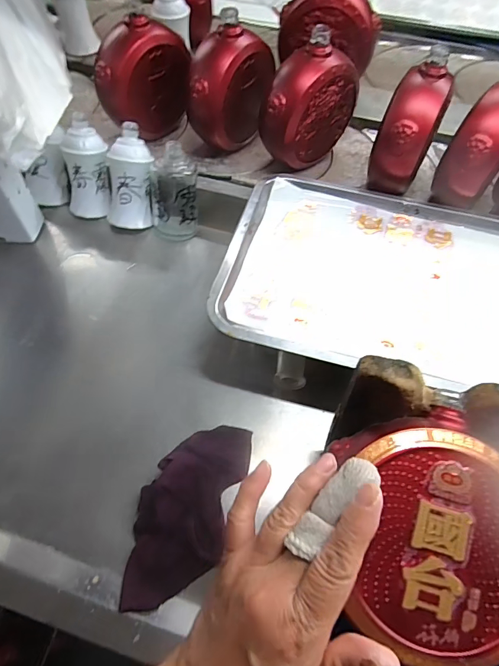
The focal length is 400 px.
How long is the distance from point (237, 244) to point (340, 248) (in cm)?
12.2

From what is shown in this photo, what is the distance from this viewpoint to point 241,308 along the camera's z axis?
1.304 ft

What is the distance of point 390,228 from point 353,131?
23.2 centimetres

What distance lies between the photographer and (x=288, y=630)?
19.5 centimetres

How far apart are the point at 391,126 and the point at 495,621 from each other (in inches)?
18.19

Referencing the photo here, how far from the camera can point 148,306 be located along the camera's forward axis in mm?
645

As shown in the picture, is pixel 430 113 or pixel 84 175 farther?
pixel 84 175

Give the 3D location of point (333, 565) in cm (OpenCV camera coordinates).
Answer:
(4.2, 11.7, 20.2)

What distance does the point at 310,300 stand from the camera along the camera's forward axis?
414 millimetres

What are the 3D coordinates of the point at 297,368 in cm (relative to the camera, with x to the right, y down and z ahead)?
(4.6, 3.4, 38.9)

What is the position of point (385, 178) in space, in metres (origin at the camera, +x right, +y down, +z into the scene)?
(0.170, -0.192, 0.501)

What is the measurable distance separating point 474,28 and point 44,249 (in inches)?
34.09

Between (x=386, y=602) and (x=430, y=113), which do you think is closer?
(x=386, y=602)

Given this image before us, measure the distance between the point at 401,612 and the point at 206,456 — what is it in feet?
0.596

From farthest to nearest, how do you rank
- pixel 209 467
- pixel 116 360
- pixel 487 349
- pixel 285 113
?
pixel 116 360 > pixel 285 113 > pixel 487 349 > pixel 209 467

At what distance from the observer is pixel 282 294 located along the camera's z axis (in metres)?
0.415

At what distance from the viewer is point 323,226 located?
47.4cm

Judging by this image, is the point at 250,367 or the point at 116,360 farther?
the point at 116,360

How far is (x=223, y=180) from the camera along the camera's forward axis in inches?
21.60

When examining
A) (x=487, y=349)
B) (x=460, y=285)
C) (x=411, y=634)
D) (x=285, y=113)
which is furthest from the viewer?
(x=285, y=113)

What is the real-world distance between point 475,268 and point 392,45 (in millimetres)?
558

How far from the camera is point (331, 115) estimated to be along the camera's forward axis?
0.522m

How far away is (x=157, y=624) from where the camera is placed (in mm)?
298
